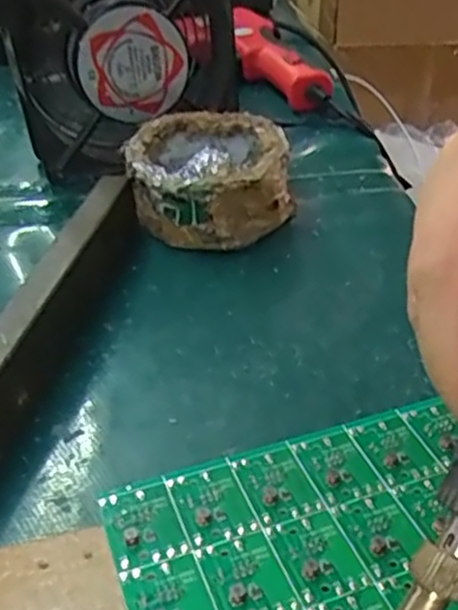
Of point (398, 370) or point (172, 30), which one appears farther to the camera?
point (172, 30)

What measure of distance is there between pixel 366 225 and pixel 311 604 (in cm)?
24.9

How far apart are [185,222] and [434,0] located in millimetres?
737

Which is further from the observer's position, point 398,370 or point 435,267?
point 398,370

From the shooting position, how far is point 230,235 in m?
0.37

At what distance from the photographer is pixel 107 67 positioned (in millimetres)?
413

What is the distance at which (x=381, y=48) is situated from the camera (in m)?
0.93

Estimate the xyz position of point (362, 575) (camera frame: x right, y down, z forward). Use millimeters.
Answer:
(37, 75, 189)

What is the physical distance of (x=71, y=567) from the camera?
21.9cm

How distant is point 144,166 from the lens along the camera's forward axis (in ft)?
1.23

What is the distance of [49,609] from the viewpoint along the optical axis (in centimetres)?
20.8

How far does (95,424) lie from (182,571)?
10.0 cm

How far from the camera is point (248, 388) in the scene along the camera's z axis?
295 mm

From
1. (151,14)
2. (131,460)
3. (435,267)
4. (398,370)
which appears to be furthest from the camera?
(151,14)

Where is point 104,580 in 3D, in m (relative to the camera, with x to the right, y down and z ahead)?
(-0.037, 0.083, 0.214)

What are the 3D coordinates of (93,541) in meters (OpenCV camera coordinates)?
(-0.042, 0.075, 0.226)

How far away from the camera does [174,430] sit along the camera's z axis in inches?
10.95

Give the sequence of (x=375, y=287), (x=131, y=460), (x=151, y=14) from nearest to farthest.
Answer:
(x=131, y=460) → (x=375, y=287) → (x=151, y=14)

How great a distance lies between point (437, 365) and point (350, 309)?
180 millimetres

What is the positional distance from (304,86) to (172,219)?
18.5 cm

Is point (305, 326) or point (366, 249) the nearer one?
point (305, 326)

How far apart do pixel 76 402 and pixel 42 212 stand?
0.504 ft

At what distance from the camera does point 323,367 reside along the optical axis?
0.991 ft
